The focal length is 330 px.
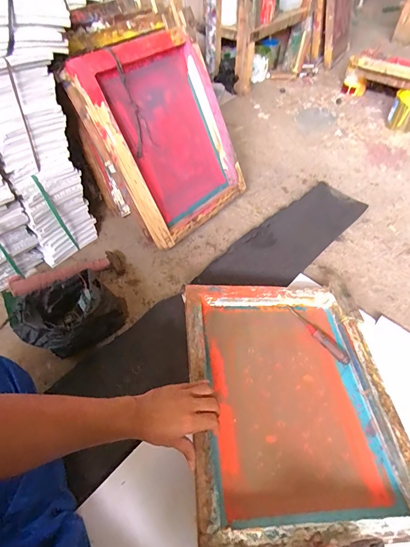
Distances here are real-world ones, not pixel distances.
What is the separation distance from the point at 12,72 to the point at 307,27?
1.42 metres

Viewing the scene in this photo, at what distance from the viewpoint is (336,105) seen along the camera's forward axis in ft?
4.61

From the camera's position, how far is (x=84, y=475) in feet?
1.83

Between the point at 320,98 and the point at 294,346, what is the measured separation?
1229 mm

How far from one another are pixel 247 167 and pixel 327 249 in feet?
1.43

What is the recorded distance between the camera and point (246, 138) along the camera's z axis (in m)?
1.28

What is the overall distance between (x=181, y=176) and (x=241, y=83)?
2.596 ft

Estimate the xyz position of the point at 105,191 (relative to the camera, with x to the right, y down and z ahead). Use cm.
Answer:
(-28.5, -23.5, 95.9)

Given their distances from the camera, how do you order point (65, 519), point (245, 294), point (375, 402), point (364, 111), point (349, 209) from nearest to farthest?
1. point (65, 519)
2. point (375, 402)
3. point (245, 294)
4. point (349, 209)
5. point (364, 111)

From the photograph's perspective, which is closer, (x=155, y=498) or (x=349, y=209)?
(x=155, y=498)

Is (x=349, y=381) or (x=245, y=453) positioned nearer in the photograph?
(x=245, y=453)

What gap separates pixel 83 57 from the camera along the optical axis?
0.70 meters

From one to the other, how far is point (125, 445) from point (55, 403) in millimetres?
240

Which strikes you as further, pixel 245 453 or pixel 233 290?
pixel 233 290

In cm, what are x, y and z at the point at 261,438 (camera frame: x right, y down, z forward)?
(9.8, 28.7, 58.0)

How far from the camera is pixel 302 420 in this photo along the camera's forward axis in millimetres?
605

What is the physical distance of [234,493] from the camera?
20.38 inches

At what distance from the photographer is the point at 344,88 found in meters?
1.47

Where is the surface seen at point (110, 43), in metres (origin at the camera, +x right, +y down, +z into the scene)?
(-0.218, -0.531, 0.772)

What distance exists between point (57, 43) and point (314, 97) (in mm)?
1162

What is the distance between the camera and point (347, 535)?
461 millimetres

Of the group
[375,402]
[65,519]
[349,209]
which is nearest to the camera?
[65,519]

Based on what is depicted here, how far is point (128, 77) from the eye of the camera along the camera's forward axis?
775 millimetres
